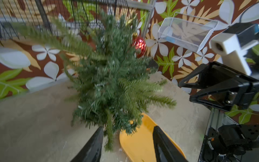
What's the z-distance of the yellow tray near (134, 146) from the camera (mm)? I'd estimate 371 millimeters.
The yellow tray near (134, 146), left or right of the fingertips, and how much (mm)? Close to 23 millimeters right.
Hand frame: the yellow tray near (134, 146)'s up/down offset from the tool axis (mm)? Roughly 304 millimeters down.
